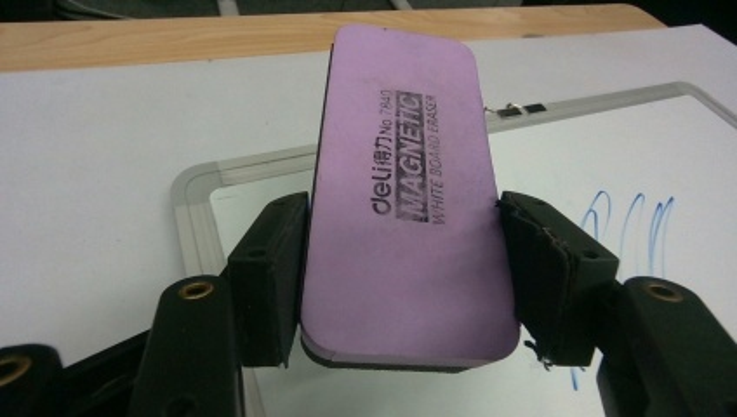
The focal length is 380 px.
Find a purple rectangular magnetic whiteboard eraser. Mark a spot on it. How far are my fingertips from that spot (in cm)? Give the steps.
Where the fingertips would meet: pixel (400, 233), depth ≈ 11.4 cm
Purple rectangular magnetic whiteboard eraser: pixel (407, 299), depth ≈ 8.6 cm
Forward = object depth - fingertip depth = 8.6 - 11.4 = -2.8 cm
Right of the fingertips ≈ -0.1 cm
Down from the fingertips ≈ 1.3 cm
Straight-line distance = √(forward² + right² + down²) = √((-2.8)² + (-0.1)² + 1.3²) = 3.1 cm
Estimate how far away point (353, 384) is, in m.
0.154
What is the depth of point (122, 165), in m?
0.206
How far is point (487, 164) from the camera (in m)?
0.111
